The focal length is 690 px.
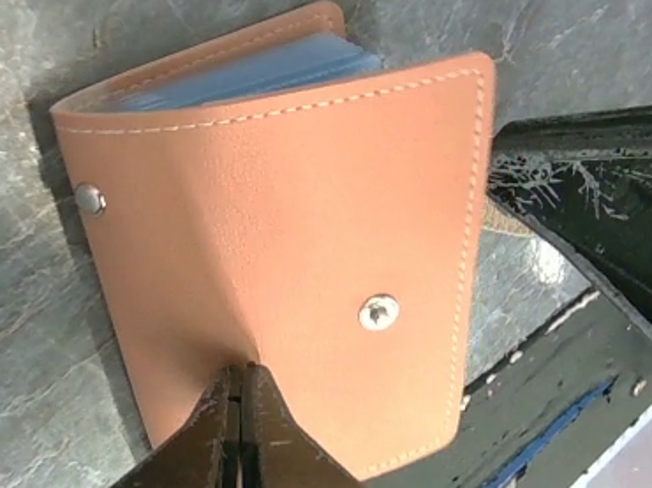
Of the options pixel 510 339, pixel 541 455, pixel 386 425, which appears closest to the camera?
pixel 386 425

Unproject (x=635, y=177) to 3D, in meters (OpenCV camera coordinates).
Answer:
(0.066, -0.014, 0.158)

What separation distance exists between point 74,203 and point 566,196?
110 millimetres

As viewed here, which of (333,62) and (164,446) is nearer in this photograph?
(164,446)

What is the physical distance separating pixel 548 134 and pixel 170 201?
0.299 ft

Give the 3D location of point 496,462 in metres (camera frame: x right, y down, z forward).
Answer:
(0.072, 0.093, 0.296)

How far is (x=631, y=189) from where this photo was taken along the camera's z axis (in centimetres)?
16.0

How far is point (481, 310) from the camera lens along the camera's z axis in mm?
249

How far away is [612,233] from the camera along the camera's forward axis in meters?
0.168

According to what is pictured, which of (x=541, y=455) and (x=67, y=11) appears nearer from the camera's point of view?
(x=67, y=11)

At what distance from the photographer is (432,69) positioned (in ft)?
0.445

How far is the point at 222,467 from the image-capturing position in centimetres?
8.9

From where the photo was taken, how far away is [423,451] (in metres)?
0.180

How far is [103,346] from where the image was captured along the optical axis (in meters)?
0.148

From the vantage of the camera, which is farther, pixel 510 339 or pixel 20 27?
pixel 510 339

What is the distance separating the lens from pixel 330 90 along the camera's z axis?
0.129m

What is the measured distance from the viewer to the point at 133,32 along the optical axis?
132mm

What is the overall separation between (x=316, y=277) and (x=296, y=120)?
0.034m

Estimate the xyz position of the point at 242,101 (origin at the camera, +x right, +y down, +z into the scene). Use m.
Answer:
(-0.015, -0.025, 0.122)

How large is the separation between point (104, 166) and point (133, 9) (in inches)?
1.23

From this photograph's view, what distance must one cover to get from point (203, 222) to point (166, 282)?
0.016 m

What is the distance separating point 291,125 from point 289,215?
0.018 metres

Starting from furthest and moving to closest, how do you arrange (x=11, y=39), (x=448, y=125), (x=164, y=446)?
(x=448, y=125)
(x=11, y=39)
(x=164, y=446)
